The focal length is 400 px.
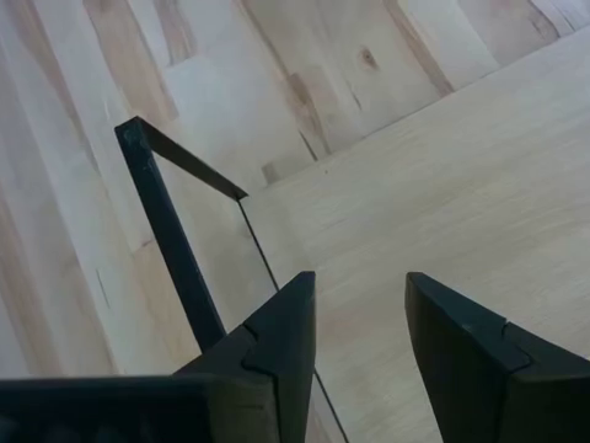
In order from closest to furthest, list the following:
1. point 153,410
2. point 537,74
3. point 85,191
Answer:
1. point 153,410
2. point 537,74
3. point 85,191

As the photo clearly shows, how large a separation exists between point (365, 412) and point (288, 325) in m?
0.22

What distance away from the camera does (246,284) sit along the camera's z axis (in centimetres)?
33.4

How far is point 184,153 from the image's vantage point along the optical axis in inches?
8.40

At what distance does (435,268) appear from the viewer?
265mm

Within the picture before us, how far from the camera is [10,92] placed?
41.4cm

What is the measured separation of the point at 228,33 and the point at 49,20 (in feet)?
0.62

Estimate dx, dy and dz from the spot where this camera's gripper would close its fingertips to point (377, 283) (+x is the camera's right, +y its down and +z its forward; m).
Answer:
(0.036, 0.024, 0.163)

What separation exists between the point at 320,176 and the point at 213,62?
0.560 ft

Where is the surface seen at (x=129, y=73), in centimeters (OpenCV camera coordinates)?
(-15.5, -14.0, 39.3)

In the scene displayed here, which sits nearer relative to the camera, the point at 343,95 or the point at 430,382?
the point at 430,382

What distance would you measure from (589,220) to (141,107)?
0.38 m

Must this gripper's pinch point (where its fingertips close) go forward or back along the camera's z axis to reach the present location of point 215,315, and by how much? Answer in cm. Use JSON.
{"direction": "forward", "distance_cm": 4.2}

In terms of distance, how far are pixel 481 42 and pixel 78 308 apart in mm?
415

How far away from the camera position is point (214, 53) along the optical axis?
379 mm

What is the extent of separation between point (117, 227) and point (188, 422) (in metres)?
0.36

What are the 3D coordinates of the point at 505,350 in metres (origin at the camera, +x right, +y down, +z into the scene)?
(0.035, 0.021, 0.064)

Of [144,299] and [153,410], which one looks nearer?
[153,410]

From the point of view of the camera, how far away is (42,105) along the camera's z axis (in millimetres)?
405

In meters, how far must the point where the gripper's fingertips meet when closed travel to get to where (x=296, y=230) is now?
0.18

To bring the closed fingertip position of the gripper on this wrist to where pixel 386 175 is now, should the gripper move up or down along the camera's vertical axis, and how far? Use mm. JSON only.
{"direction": "up", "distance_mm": 51}

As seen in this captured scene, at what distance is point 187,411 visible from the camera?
0.04 metres

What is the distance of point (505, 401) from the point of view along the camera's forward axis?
0.06 m

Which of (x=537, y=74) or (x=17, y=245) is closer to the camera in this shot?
(x=537, y=74)

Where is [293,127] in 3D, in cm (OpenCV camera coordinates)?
(-0.1, -8.2, 35.1)

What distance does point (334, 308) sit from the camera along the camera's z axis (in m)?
0.27

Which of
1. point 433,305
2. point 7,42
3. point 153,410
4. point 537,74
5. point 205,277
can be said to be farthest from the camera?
point 7,42
